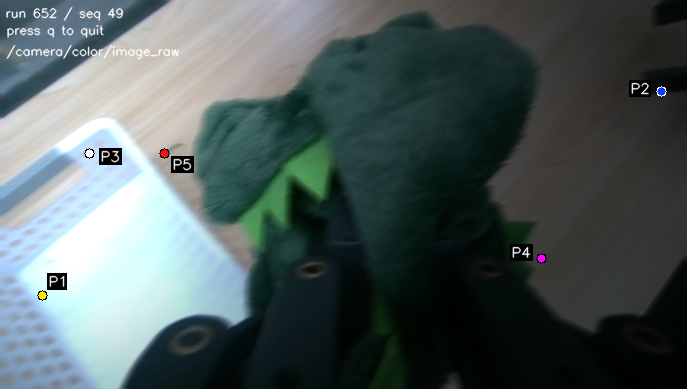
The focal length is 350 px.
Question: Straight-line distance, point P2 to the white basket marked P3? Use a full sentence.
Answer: The white basket marked P3 lies at a distance from point P2 of about 20.0 inches.

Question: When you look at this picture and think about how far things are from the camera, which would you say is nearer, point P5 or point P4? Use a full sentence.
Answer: Between point P5 and point P4, the one closer to the camera is point P4.

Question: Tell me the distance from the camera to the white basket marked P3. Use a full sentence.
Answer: The white basket marked P3 sits 11.8 inches from the camera.

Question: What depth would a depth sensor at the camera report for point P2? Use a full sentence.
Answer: The distance from the camera to point P2 is 12.4 inches.

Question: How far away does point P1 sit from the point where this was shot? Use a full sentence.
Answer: From where the picture was taken, point P1 is about 12.5 inches away.

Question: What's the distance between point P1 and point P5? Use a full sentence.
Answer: The Euclidean distance from point P1 to point P5 measures 6.6 inches.

